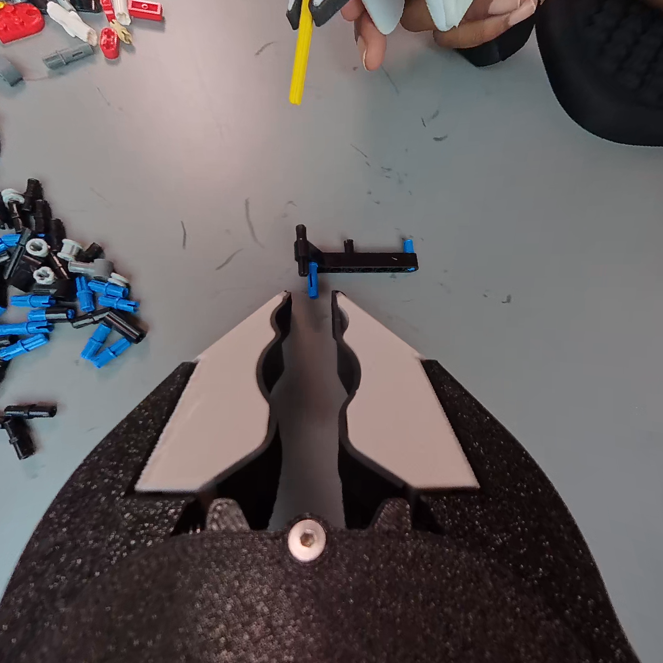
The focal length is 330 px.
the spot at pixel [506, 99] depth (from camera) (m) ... 0.214
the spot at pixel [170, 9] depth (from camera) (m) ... 0.180
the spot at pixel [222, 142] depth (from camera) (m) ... 0.169
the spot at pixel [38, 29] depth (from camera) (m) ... 0.160
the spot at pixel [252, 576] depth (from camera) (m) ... 0.047
